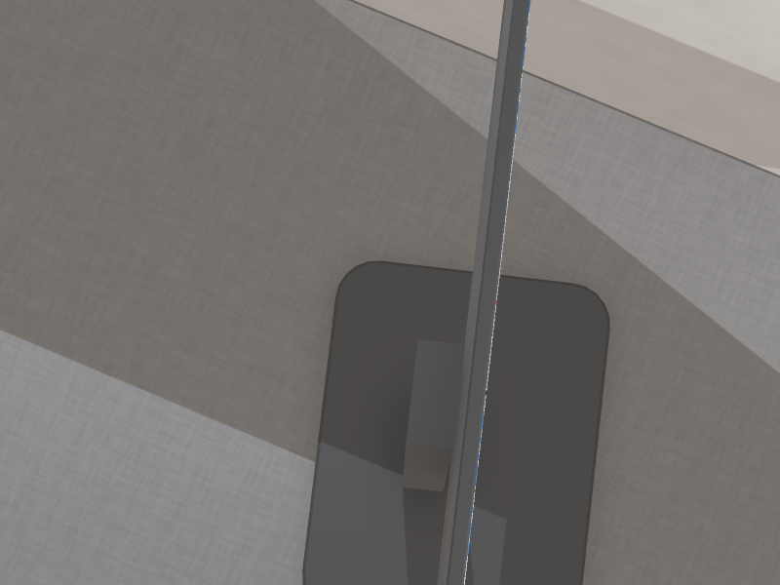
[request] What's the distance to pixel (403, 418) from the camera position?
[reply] Depth: 6.2 feet.
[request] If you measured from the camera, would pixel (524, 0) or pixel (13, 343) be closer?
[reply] It looks like pixel (524, 0) is nearer.
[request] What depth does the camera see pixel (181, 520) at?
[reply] Maybe 6.2 feet.
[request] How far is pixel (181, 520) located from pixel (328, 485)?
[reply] That's roughly 0.3 feet.
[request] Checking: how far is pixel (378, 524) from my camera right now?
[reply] Looks like 6.2 feet.
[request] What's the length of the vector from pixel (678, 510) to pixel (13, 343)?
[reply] Somewhere around 1.4 feet.
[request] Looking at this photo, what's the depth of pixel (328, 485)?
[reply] 6.2 feet from the camera.
